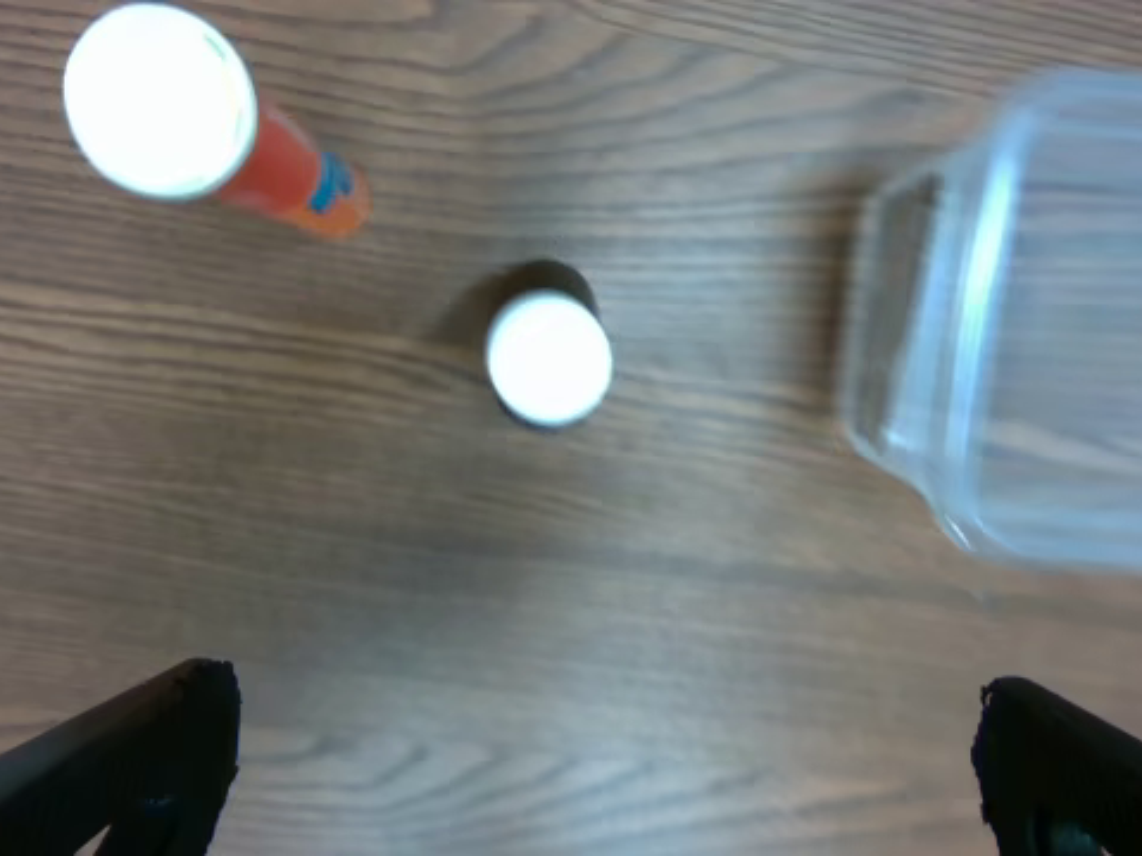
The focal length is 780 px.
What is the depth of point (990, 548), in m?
0.325
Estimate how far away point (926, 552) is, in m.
0.322
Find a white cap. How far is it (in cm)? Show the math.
Position in the image: (160, 103)
Opposite edges: (65, 101), (255, 101)
Span in the image = 255 - 65 = 190 px
Actual span: about 3.3 cm
Depth = focal length * actual span / span in the image = 780 * 3.3 / 190 = 13.5 cm
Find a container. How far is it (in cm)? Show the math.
Position in the image: (1102, 372)
Opposite edges: (1098, 565), (1110, 73)
Span in the image = sqrt((1110 - 1098)^2 + (565 - 73)^2) = 492 px
Actual span: about 20.1 cm
Depth = focal length * actual span / span in the image = 780 * 20.1 / 492 = 31.9 cm
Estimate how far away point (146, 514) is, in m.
0.287
